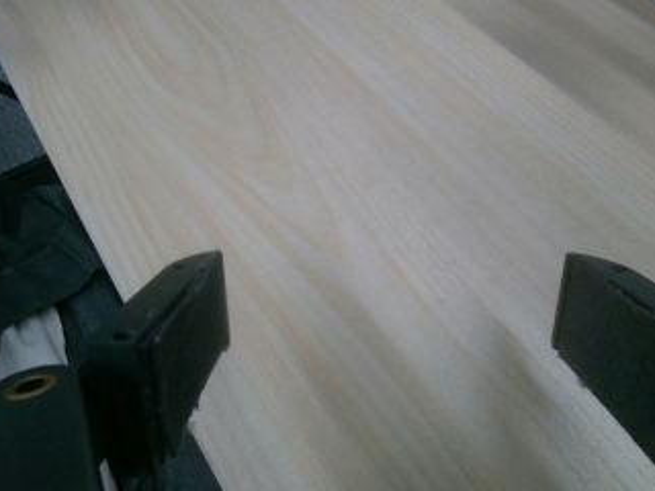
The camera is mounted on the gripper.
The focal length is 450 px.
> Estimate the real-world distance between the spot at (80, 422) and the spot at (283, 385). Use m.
0.074 m
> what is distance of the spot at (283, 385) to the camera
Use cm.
12.7 cm
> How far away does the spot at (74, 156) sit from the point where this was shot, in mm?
170 mm
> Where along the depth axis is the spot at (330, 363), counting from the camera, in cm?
12.7 cm
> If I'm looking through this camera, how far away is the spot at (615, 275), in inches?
3.1 in
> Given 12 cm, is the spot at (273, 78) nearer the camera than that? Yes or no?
no
